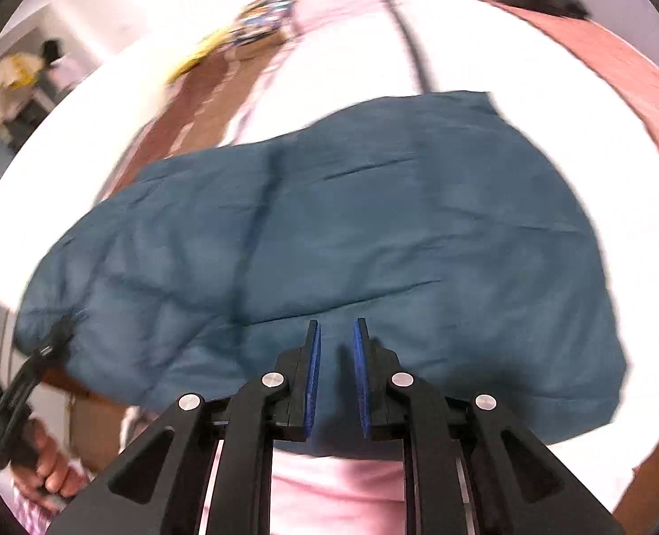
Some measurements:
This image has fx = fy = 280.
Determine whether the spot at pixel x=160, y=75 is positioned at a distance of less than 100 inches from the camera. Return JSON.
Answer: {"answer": true}
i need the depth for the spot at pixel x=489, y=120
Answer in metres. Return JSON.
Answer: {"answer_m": 0.194}
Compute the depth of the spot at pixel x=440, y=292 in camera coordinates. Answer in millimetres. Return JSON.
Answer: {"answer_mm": 143}
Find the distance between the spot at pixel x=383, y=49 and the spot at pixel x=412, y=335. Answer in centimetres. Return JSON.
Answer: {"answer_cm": 54.2}
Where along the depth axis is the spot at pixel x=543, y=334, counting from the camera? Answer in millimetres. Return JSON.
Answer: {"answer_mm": 114}
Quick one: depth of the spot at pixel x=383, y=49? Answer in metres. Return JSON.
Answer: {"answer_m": 0.410}
